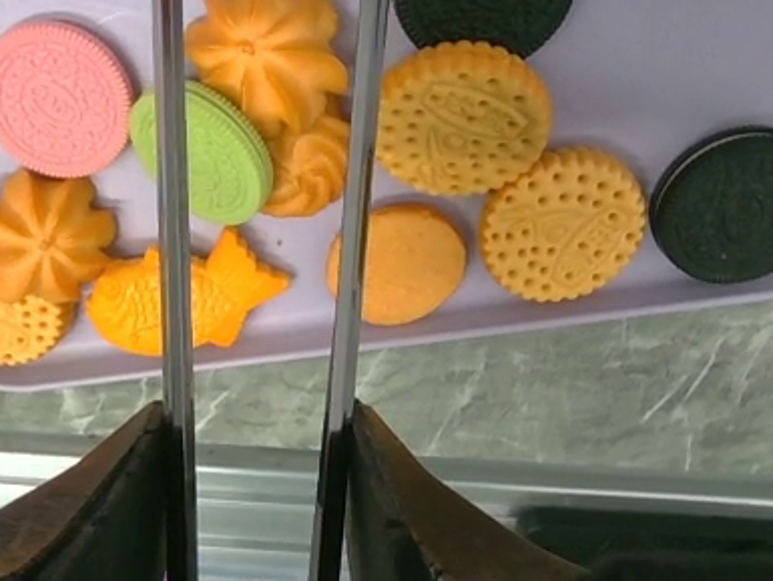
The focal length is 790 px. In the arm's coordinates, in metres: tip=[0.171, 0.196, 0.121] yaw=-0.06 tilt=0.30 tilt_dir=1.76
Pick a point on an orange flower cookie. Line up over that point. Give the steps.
Orange flower cookie: pixel (268, 49)
Where the gripper would land: (295, 206)
Offset right in the image ~ -0.007 m
Offset up in the image ~ 0.046 m
Image right, in the arm's axes = (cos(yaw), sin(yaw)) = (cos(-0.06), sin(-0.06)) = (0.998, -0.060)
Image up, in the arm's axes = (-sin(yaw), cos(yaw)) = (0.060, 0.998)
Move = offset right * image right + offset up * image up = -0.007 * (0.998, -0.060) + 0.046 * (0.060, 0.998) = (-0.004, 0.046) m
New position = tip + move = (0.171, 0.196) + (-0.004, 0.046) = (0.167, 0.242) m
Length of the move = sqrt((-0.004)**2 + 0.046**2) = 0.046 m
Already lined up (within 0.02 m)? 0.046 >= 0.02, so no
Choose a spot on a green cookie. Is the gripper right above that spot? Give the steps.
Green cookie: pixel (221, 153)
Where the gripper would land: (295, 206)
Offset right in the image ~ -0.018 m
Offset up in the image ~ 0.021 m
Image right, in the arm's axes = (cos(yaw), sin(yaw)) = (cos(-0.06), sin(-0.06)) = (0.998, -0.060)
Image up, in the arm's axes = (-sin(yaw), cos(yaw)) = (0.060, 0.998)
Move = offset right * image right + offset up * image up = -0.018 * (0.998, -0.060) + 0.021 * (0.060, 0.998) = (-0.017, 0.022) m
New position = tip + move = (0.171, 0.196) + (-0.017, 0.022) = (0.154, 0.218) m
Length of the move = sqrt((-0.017)**2 + 0.022**2) = 0.028 m
Lined up (within 0.02 m)? 0.028 >= 0.02, so no
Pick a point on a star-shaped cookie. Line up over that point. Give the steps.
Star-shaped cookie: pixel (45, 238)
Where the gripper would land: (295, 206)
Offset right in the image ~ -0.075 m
Offset up in the image ~ -0.009 m
Image right, in the arm's axes = (cos(yaw), sin(yaw)) = (cos(-0.06), sin(-0.06)) = (0.998, -0.060)
Image up, in the arm's axes = (-sin(yaw), cos(yaw)) = (0.060, 0.998)
Move = offset right * image right + offset up * image up = -0.075 * (0.998, -0.060) + (-0.009) * (0.060, 0.998) = (-0.075, -0.004) m
New position = tip + move = (0.171, 0.196) + (-0.075, -0.004) = (0.096, 0.192) m
Length of the move = sqrt((-0.075)**2 + (-0.004)**2) = 0.075 m
Already lined up (within 0.02 m)? 0.075 >= 0.02, so no
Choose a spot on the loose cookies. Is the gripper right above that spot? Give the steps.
Loose cookies: pixel (462, 119)
Where the gripper would land: (295, 206)
Offset right in the image ~ 0.043 m
Offset up in the image ~ 0.030 m
Image right, in the arm's axes = (cos(yaw), sin(yaw)) = (cos(-0.06), sin(-0.06)) = (0.998, -0.060)
Image up, in the arm's axes = (-sin(yaw), cos(yaw)) = (0.060, 0.998)
Move = offset right * image right + offset up * image up = 0.043 * (0.998, -0.060) + 0.030 * (0.060, 0.998) = (0.045, 0.027) m
New position = tip + move = (0.171, 0.196) + (0.045, 0.027) = (0.216, 0.223) m
Length of the move = sqrt(0.045**2 + 0.027**2) = 0.052 m
Lined up (within 0.02 m)? 0.052 >= 0.02, so no
